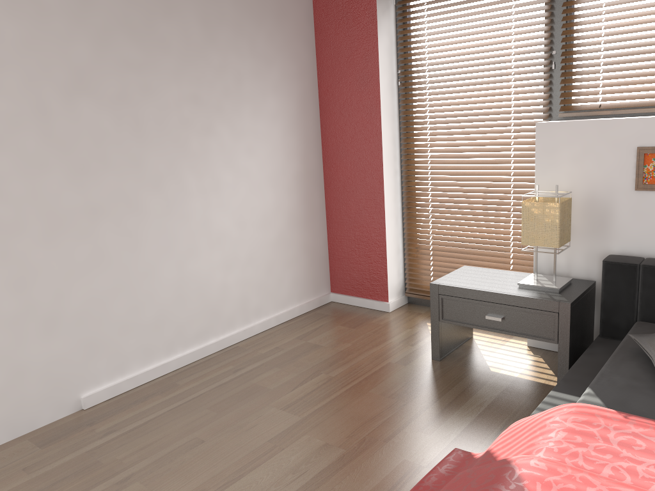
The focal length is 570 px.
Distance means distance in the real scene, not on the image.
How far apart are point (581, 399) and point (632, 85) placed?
69.7 inches

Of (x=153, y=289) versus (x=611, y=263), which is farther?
(x=153, y=289)

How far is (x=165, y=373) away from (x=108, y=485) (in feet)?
3.15

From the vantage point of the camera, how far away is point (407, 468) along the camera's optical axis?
2.09 m

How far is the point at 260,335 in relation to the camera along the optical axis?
3.52 meters

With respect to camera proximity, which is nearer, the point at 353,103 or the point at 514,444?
the point at 514,444

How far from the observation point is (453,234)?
11.8ft

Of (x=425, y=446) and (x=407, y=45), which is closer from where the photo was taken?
(x=425, y=446)

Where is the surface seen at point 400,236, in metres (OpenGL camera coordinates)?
(0.49, 0.06, -3.85)

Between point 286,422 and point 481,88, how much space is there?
2.16 meters

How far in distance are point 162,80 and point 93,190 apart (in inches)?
26.9

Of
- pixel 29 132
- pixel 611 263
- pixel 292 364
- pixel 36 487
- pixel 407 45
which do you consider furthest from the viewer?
pixel 407 45

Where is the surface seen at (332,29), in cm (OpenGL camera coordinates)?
(3, 139, -365)

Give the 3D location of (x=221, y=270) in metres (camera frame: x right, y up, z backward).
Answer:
(-0.62, -0.14, -3.30)

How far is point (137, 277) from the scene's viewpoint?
2.88 meters

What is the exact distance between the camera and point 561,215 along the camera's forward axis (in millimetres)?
2602

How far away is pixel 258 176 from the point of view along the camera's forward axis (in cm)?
346

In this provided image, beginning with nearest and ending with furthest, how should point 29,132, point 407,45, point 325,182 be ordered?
point 29,132 → point 407,45 → point 325,182

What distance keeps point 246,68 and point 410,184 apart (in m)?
1.26

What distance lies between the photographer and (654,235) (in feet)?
8.63

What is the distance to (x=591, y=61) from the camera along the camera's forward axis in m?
2.95

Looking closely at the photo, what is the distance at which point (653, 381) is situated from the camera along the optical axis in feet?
6.52

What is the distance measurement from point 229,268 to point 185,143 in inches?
30.6
